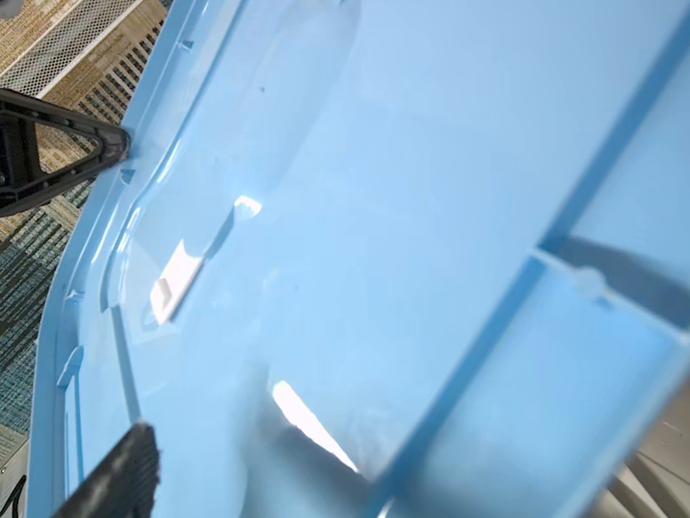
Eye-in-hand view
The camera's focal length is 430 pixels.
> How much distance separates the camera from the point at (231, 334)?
That's 125 mm.
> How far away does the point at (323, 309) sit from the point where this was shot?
98 mm or so.
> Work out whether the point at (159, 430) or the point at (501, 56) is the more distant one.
The point at (159, 430) is more distant.
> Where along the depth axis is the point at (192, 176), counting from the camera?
176 mm from the camera.
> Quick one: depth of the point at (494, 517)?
It's roughly 74 mm from the lens.
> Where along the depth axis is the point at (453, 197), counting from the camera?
I'd say 78 mm.
